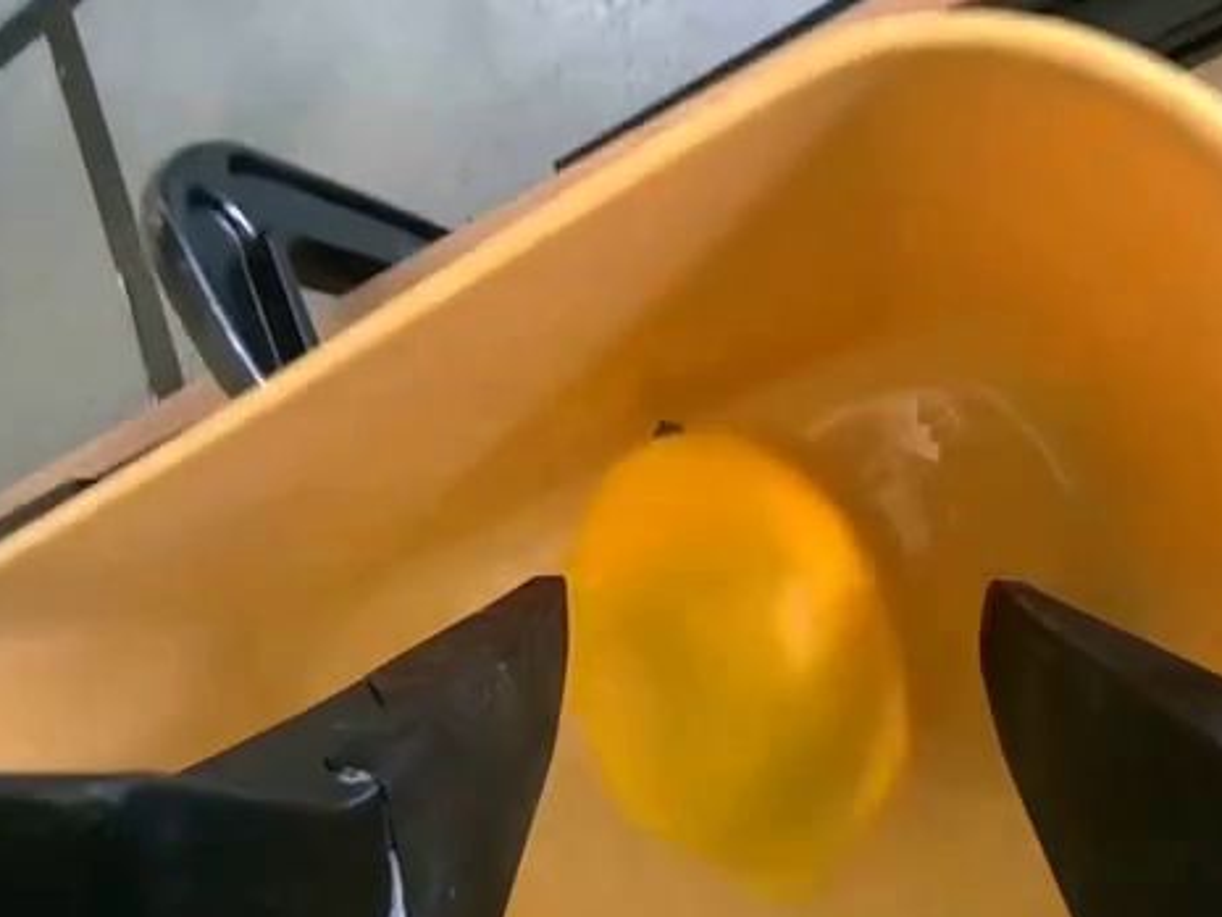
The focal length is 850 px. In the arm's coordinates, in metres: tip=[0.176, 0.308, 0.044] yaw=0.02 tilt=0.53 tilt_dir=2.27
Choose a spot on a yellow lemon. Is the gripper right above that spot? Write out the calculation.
Yellow lemon: at (737, 655)
Spot straight below the gripper: (784, 624)
Offset right in the image ≈ -0.007 m
Offset up in the image ≈ -0.005 m
Image right, in the arm's axes = (cos(yaw), sin(yaw)) = (cos(0.02), sin(0.02)) = (1.000, 0.020)
Image up, in the arm's axes = (-sin(yaw), cos(yaw)) = (-0.020, 1.000)
Move = offset right * image right + offset up * image up = -0.007 * (1.000, 0.020) + (-0.005) * (-0.020, 1.000) = (-0.007, -0.005) m
Target = tip + move = (0.176, 0.308) + (-0.007, -0.005) = (0.169, 0.303) m
Length of the move = sqrt((-0.007)^2 + (-0.005)^2) = 0.009 m
Lined up (within 0.02 m)? 0.009 < 0.02, so yes
